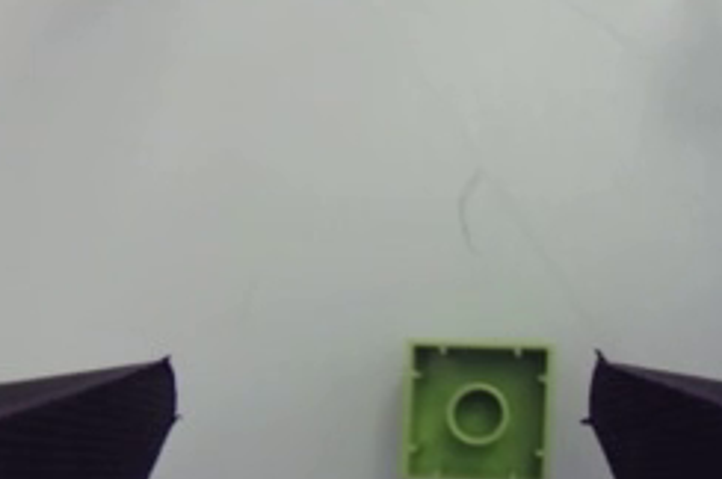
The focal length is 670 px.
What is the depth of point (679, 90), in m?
0.165
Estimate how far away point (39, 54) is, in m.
0.208
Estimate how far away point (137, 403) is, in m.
0.091
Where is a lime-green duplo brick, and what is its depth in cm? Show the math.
Location: (477, 382)
Edge pixels: (407, 412), (546, 416)
Size in the image = sqrt((546 - 407)**2 + (416 - 412)**2) = 139 px
Physical size ~ 3.0 cm
Depth = focal length * physical size / size in the image = 670 * 3.0 / 139 = 14.5 cm
